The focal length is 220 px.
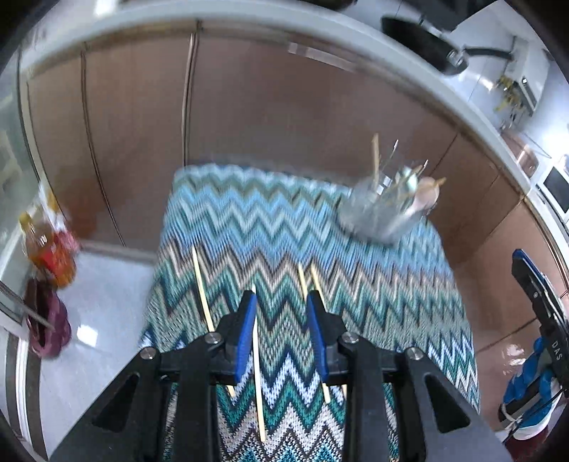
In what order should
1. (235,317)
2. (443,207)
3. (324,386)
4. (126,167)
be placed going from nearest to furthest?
(235,317) < (324,386) < (126,167) < (443,207)

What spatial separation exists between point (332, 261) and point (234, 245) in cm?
15.3

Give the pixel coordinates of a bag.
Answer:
(51,320)

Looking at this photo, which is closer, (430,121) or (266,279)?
(266,279)

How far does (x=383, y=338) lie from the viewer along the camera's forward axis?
27.2 cm

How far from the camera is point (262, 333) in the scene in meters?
0.24

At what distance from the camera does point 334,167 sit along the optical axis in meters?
0.44

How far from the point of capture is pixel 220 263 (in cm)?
28.6

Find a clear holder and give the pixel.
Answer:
(384, 206)

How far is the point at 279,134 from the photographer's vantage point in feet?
1.24

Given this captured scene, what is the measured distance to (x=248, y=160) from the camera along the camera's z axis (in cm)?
42.2

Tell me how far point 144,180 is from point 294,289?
0.43 meters

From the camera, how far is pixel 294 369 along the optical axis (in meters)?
0.22

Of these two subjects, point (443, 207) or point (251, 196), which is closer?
point (251, 196)

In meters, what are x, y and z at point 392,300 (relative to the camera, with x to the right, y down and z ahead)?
(0.183, 0.102, 0.319)

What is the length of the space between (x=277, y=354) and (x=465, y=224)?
809mm

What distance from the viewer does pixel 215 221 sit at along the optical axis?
1.070 feet

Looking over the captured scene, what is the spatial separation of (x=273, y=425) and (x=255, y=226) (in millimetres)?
281

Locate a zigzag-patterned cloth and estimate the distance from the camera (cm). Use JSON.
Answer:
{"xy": [285, 231], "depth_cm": 35.2}

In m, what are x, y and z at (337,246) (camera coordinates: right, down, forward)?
(0.093, 0.013, 0.361)
